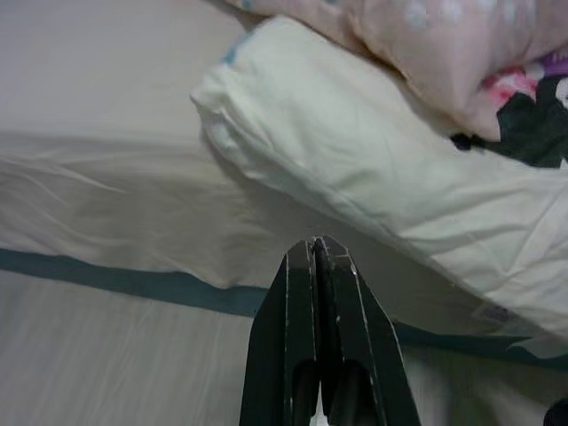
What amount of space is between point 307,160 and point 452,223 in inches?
4.48

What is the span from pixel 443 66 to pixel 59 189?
0.416 m

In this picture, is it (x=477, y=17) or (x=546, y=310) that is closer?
(x=477, y=17)

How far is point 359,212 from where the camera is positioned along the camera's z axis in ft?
0.886

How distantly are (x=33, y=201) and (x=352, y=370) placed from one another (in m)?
0.510

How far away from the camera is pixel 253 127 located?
0.268 metres

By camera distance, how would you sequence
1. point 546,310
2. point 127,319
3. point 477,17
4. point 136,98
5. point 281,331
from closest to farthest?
point 281,331 < point 477,17 < point 546,310 < point 136,98 < point 127,319

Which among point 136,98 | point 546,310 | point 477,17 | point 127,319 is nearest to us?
point 477,17

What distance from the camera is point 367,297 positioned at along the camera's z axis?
77mm

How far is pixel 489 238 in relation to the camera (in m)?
0.264

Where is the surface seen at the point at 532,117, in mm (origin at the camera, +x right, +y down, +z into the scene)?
(198, -76, 294)

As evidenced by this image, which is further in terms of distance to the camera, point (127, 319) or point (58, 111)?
point (127, 319)

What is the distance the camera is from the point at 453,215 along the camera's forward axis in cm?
26.2

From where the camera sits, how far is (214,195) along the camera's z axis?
36.5cm

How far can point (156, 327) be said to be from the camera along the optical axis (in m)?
0.706

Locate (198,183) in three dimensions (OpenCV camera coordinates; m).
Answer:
(-0.089, -0.028, 0.359)

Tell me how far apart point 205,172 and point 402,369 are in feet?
1.016

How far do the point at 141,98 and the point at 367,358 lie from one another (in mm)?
393

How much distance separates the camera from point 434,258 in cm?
27.5

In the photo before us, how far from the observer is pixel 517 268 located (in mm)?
265

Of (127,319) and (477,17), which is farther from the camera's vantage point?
(127,319)

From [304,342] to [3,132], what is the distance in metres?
0.478

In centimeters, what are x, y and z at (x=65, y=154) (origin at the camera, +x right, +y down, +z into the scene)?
(-24.0, -6.1, 38.8)
